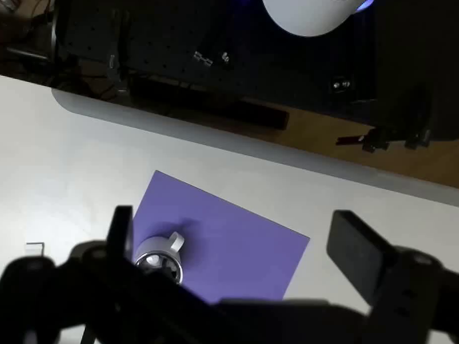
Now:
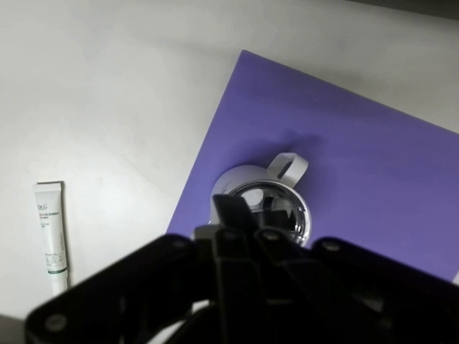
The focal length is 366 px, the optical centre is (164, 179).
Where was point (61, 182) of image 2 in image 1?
[42, 243]
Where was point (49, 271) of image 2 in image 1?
hidden
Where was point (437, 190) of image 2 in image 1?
[267, 254]
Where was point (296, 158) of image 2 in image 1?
[178, 237]
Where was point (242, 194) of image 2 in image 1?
[147, 257]
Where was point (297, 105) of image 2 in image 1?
[187, 202]
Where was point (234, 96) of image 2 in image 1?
[151, 196]
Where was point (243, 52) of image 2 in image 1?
[156, 171]
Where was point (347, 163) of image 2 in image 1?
[216, 236]
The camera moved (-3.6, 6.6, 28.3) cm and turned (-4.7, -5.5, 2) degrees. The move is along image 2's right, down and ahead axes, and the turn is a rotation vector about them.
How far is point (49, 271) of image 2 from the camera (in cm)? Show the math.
Same point in image 1: hidden, so can't triangulate
Depth ≈ 44.3 cm
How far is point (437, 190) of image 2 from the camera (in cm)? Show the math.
Same point in image 1: (267, 254)
Lens distortion: small
With the camera's turn undone = (267, 254) rotated by (4.7, 5.5, -2) degrees = (307, 221)
Shift in x = 307 − 437 = -130 px
Pixels from centre = 307 − 164 = 143 px
Depth = (focal length × move right − pixels from centre × move ahead) ÷ shift = (366 × (-3.6) − 143 × 28.3) ÷ (-130) = (-1317.6 − 4046.9) ÷ (-130) = -5364.5 ÷ (-130) = 41.3 cm
